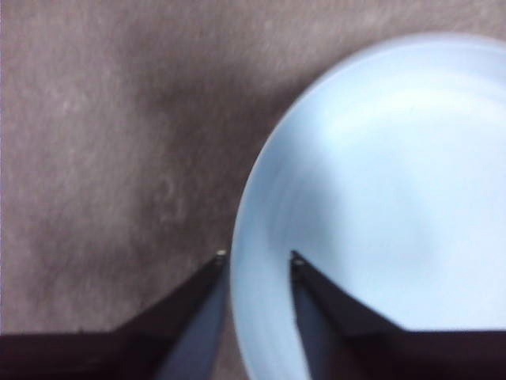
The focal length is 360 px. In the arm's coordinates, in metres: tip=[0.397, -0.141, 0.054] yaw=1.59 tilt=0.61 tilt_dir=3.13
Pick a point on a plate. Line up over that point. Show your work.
Plate: pixel (378, 176)
Where the gripper would land: (257, 267)
Gap right in the image ≈ 0.063 m
Gap up in the image ≈ 0.047 m
Image right, in the arm's axes = (cos(yaw), sin(yaw)) = (cos(1.59), sin(1.59)) = (-0.019, 1.000)
Image up, in the arm's axes = (-sin(yaw), cos(yaw)) = (-1.000, -0.019)
Move = gap right × image right + gap up × image up = 0.063 × (-0.019, 1.000) + 0.047 × (-1.000, -0.019) = (-0.048, 0.062) m
Goal = tip + move = (0.397, -0.141) + (-0.048, 0.062) = (0.349, -0.079) m
Length of the move = √((-0.048)² + 0.062²) = 0.078 m
Lined up to begin with (within 0.02 m)? 0.078 ≥ 0.02, so no
